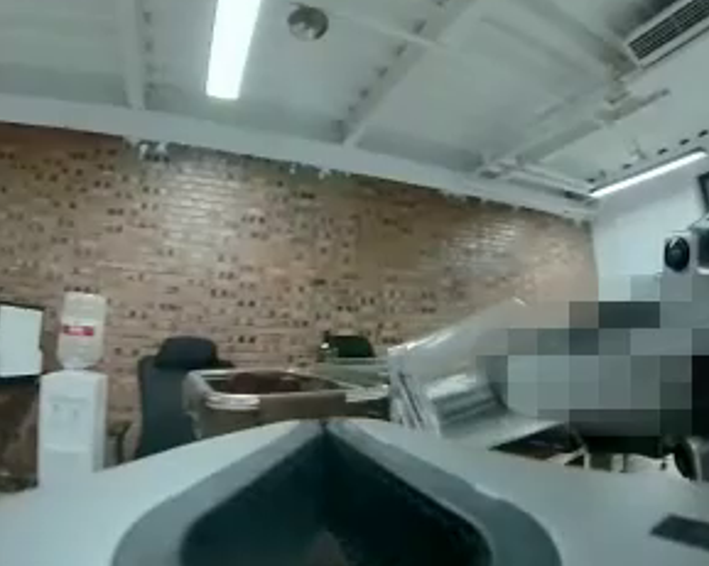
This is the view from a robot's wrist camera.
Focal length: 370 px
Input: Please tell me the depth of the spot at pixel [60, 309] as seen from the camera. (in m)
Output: 2.76m
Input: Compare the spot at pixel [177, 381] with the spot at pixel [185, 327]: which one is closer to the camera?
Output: the spot at pixel [177, 381]
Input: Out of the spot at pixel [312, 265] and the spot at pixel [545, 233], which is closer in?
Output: the spot at pixel [312, 265]
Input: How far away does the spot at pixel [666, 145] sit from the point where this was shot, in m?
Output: 4.18m
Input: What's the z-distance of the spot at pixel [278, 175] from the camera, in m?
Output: 3.78m
